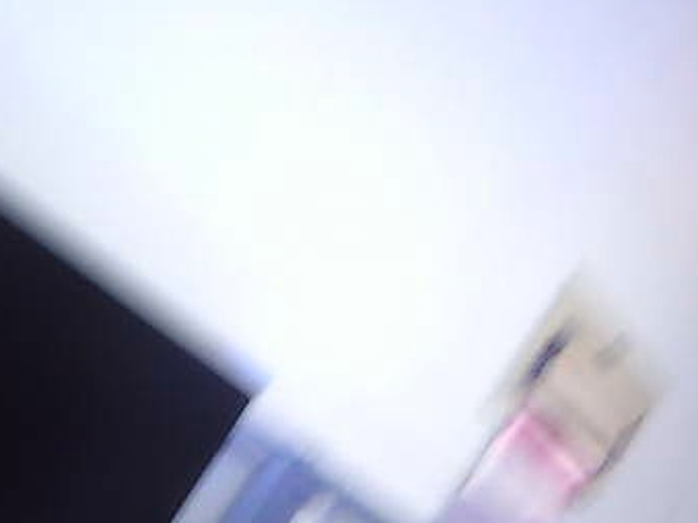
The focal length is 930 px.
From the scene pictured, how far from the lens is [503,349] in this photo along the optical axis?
1.390m

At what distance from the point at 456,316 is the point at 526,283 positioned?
0.425 feet

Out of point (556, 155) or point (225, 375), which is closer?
point (225, 375)

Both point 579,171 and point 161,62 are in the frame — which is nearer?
point 161,62

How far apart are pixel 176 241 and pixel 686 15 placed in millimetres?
851

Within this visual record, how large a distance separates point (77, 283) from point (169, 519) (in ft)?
0.954

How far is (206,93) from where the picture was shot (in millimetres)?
1021

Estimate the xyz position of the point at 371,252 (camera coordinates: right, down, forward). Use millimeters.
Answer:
(29, -12, 1206)

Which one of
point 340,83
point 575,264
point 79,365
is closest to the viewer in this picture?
point 79,365

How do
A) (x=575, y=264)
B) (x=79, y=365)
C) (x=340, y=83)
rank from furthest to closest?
1. (x=575, y=264)
2. (x=340, y=83)
3. (x=79, y=365)

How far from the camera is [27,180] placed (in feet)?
3.048

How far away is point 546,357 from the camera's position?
56.93 inches

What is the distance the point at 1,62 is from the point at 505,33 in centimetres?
65.1

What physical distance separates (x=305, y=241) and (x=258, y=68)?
22.1 centimetres

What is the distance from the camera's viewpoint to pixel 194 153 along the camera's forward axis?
3.382 ft

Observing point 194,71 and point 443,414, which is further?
point 443,414

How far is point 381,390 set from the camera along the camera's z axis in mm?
1280

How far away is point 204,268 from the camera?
3.532ft

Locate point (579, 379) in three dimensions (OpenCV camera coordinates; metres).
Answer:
(0.361, 0.187, 1.508)

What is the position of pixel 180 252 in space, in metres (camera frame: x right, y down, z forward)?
(-0.193, -0.011, 1.054)

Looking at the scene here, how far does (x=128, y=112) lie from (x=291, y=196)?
23.1cm

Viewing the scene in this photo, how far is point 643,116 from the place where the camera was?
1.428 meters

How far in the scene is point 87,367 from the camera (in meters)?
0.872
